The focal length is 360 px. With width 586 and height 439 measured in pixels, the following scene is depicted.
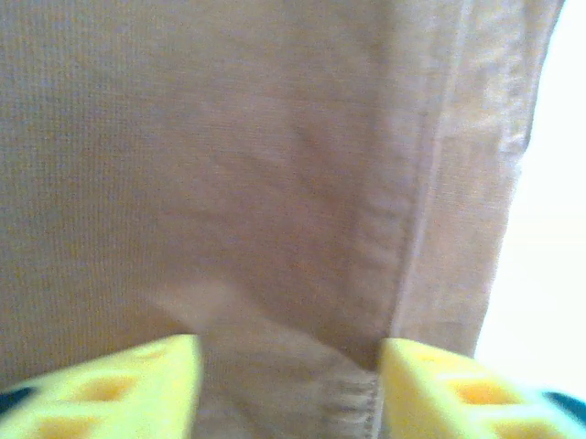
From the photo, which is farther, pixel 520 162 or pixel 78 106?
pixel 520 162

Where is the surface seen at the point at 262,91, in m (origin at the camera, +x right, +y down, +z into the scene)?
(-0.006, -0.033, 0.090)

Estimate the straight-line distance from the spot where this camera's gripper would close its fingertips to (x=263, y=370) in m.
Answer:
0.01

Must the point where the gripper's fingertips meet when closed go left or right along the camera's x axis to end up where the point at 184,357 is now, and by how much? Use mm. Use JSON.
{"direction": "left", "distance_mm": 24}

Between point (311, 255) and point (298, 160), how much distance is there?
0.03 m

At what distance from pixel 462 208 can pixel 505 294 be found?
54mm

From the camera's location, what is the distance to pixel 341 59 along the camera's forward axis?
0.305ft

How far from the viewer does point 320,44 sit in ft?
0.30

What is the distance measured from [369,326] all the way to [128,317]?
0.216 feet

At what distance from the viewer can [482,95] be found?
11.3 cm

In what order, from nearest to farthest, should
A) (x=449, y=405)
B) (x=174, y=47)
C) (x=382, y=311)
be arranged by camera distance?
1. (x=449, y=405)
2. (x=174, y=47)
3. (x=382, y=311)

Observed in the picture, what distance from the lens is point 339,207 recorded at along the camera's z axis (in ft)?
0.32

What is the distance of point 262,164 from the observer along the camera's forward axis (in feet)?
0.30

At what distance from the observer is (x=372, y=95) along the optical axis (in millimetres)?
95

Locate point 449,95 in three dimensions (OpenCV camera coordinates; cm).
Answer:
(4.8, -3.7, 10.5)

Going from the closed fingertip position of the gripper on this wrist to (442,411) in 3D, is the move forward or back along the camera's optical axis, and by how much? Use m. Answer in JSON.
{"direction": "back", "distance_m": 0.035}

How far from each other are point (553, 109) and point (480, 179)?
0.05 m

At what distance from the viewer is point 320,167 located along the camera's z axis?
3.72 inches

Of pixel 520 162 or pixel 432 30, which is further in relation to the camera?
pixel 520 162

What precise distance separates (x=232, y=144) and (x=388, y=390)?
2.77 inches

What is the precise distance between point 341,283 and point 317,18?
0.07 metres

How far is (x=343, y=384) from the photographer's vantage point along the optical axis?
0.11 m

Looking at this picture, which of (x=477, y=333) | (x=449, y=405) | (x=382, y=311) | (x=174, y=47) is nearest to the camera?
(x=449, y=405)

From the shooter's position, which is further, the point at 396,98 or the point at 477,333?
the point at 477,333

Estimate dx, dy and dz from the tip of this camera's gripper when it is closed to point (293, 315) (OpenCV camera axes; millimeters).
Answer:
(1, -8, 7)

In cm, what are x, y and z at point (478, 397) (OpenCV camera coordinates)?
(3.8, 3.5, 7.1)

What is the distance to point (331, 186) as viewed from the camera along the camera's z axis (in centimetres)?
9.6
